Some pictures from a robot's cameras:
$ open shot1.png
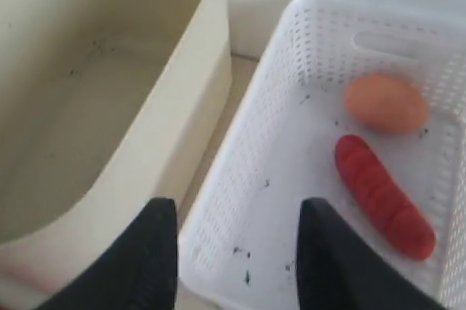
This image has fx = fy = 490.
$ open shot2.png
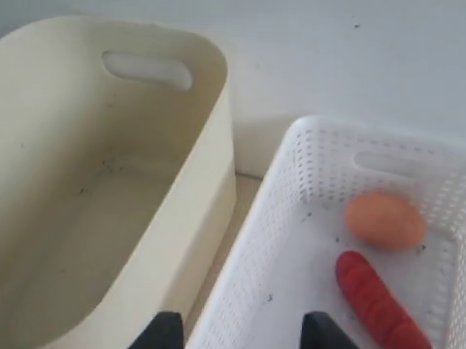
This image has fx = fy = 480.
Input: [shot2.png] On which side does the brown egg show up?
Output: Right
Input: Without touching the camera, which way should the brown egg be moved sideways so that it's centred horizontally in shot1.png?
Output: Left
